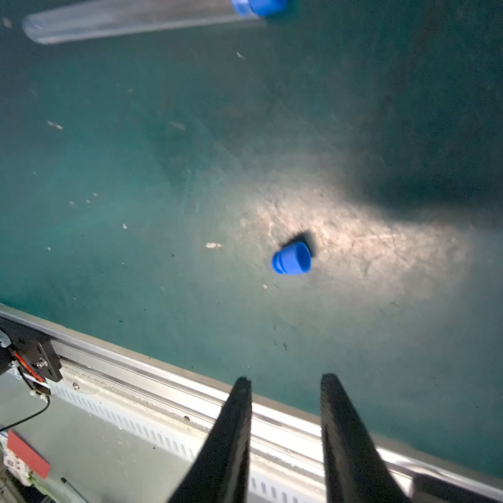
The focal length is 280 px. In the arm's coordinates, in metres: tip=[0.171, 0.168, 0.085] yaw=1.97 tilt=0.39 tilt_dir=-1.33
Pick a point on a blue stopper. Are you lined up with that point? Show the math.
Blue stopper: at (292, 259)
Spot straight below the gripper: (331, 281)
Gap right in the picture ≈ -0.021 m
Gap up in the picture ≈ 0.013 m
Picture right, in the arm's axes = (cos(yaw), sin(yaw)) = (cos(1.97), sin(1.97)) = (-0.389, 0.921)
Picture up, in the arm's axes = (-sin(yaw), cos(yaw)) = (-0.921, -0.389)
Move = gap right × picture right + gap up × picture up = -0.021 × (-0.389, 0.921) + 0.013 × (-0.921, -0.389) = (-0.004, -0.024) m
New position = tip + move = (0.171, 0.168) + (-0.004, -0.024) = (0.167, 0.144) m
Length of the move = √((-0.004)² + (-0.024)²) = 0.024 m
Lined up (within 0.02 m)? 0.024 ≥ 0.02, so no
